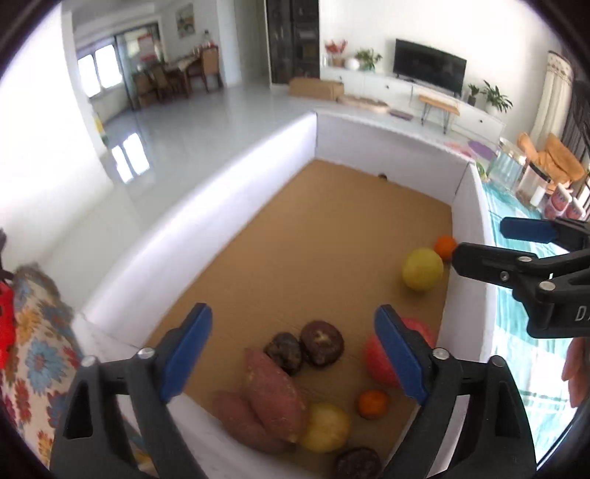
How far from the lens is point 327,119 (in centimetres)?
35.5

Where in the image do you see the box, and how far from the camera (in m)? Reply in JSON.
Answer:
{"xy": [384, 151], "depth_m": 0.341}

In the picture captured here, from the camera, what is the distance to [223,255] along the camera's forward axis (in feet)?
0.90

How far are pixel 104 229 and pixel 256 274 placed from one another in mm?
1545

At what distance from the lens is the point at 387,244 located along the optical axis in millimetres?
280

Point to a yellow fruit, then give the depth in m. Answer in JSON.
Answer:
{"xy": [326, 427], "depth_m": 0.126}

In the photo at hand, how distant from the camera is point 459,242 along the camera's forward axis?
243mm

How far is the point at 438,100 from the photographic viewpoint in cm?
176.3

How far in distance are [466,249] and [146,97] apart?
16.605 feet

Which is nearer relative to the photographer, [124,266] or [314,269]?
[124,266]

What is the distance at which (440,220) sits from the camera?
306 millimetres

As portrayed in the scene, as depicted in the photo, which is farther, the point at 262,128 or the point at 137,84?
the point at 137,84

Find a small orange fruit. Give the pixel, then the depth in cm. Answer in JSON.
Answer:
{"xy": [373, 404], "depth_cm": 14.2}

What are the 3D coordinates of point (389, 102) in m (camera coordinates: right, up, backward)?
(1.146, 1.665, -2.120)

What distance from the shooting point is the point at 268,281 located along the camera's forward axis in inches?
9.88

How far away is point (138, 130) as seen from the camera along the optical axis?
2.33 metres

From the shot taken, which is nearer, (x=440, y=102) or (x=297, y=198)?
(x=297, y=198)

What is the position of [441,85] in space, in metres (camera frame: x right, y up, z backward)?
(1.711, 1.821, -1.705)

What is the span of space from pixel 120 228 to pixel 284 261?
1.43 metres

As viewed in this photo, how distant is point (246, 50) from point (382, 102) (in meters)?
2.70
